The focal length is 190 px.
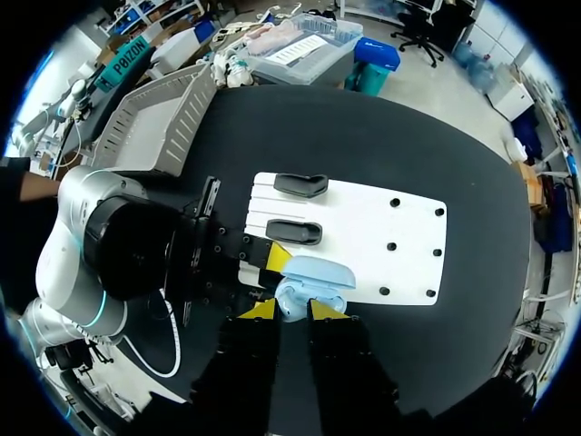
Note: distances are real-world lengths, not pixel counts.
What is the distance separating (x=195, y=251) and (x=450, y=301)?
358mm

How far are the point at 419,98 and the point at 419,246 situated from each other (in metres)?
1.587

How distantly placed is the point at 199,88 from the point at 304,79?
0.900 feet

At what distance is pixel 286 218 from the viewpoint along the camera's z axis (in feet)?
0.837

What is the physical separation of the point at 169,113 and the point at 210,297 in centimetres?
44.9

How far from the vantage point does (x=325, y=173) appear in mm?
264

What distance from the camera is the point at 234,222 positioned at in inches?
10.64

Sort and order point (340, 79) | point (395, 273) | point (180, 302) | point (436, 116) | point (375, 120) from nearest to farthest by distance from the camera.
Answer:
1. point (180, 302)
2. point (395, 273)
3. point (375, 120)
4. point (340, 79)
5. point (436, 116)

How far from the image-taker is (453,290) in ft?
0.720

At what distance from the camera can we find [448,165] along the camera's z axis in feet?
0.794

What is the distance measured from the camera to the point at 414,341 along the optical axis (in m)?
0.219

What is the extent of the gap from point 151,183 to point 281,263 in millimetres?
352

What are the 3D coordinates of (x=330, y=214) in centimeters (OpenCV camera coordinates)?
(4.8, -1.7, 24.9)

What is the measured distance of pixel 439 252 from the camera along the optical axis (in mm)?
218

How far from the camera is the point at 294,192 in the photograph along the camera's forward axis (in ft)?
0.772

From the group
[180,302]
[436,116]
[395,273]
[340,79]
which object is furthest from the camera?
[436,116]

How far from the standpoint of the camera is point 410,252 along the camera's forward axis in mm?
230

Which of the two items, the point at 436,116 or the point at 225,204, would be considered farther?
the point at 436,116

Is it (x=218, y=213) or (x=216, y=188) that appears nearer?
(x=216, y=188)

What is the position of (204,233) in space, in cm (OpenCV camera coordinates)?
(-6.6, 0.4, 13.0)

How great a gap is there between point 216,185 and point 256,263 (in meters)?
0.072

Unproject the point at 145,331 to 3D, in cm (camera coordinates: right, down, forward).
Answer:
(-32.1, 22.2, 27.4)

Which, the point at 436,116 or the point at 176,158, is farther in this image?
the point at 436,116
